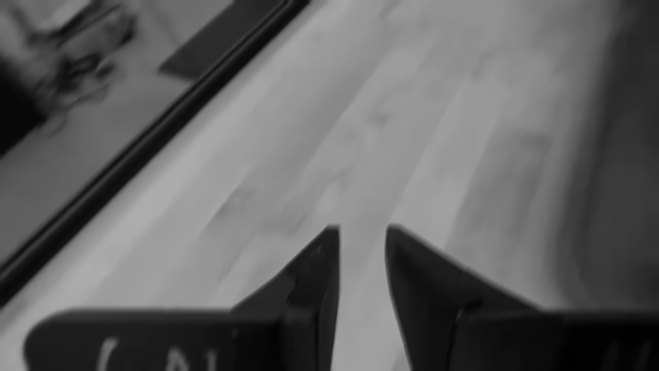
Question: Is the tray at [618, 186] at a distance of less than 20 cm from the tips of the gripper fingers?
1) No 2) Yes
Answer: 1

